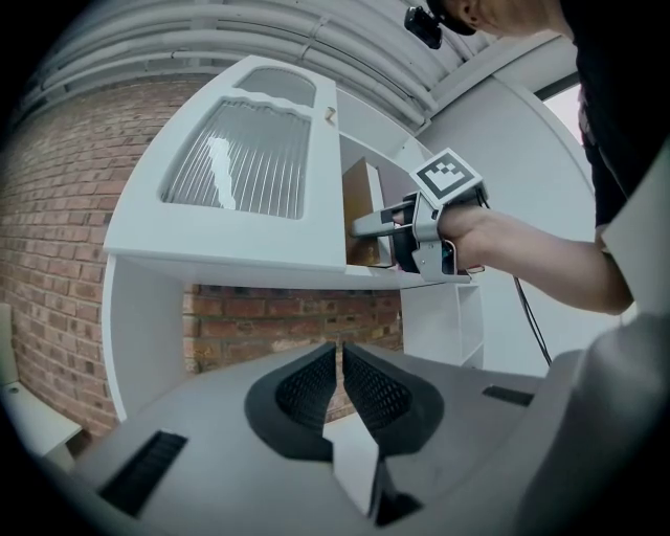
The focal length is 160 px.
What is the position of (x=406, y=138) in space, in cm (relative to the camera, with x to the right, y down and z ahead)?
(30.9, -56.6, 55.1)

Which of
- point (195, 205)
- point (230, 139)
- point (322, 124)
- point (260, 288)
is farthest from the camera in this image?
point (260, 288)

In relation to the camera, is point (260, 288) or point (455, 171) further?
point (260, 288)

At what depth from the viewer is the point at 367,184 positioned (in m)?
0.267

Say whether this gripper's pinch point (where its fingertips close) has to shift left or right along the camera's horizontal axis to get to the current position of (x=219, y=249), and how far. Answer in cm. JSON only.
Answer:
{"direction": "left", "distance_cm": 12.8}

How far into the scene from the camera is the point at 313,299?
0.504m

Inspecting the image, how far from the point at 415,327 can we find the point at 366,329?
18.0 centimetres

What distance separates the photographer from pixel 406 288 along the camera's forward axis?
0.568 metres

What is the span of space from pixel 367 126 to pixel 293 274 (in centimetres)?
67.0

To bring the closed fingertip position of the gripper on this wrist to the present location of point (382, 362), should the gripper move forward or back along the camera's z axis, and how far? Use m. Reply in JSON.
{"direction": "back", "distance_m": 0.034}

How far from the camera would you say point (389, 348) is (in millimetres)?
623

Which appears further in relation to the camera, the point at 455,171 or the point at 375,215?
the point at 375,215

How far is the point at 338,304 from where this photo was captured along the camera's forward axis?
546 millimetres

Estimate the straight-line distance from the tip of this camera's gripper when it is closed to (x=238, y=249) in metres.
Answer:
0.138

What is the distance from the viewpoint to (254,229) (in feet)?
0.530

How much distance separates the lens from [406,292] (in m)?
0.567

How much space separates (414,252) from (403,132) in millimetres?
674

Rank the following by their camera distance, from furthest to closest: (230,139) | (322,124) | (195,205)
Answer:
1. (322,124)
2. (230,139)
3. (195,205)

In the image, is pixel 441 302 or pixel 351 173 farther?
pixel 441 302

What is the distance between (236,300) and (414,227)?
0.451 metres

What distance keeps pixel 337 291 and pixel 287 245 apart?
15.63 inches

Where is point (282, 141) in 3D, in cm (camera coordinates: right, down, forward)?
(-8.7, -20.2, 20.9)

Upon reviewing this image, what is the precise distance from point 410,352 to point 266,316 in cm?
52.0

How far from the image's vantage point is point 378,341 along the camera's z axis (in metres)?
0.598

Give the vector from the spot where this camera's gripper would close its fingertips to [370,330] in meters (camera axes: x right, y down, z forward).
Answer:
(0.123, 0.195, 0.480)

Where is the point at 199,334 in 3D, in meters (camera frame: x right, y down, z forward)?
(-0.364, 0.180, 0.324)

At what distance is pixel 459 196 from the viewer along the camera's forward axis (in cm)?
14.4
